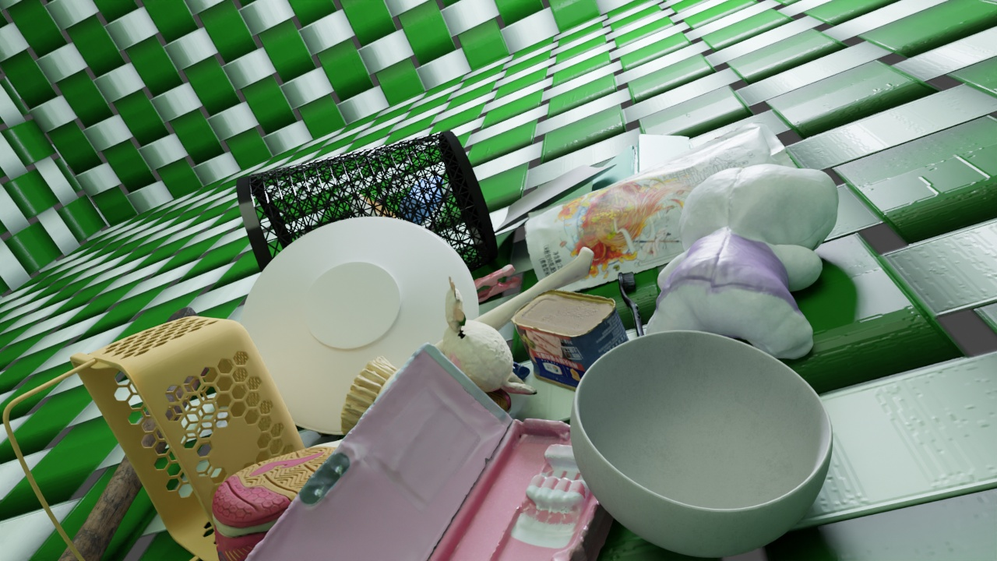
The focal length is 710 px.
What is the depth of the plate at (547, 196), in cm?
87.3
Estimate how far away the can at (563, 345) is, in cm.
57.3
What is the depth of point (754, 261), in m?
0.53
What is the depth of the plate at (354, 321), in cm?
66.7
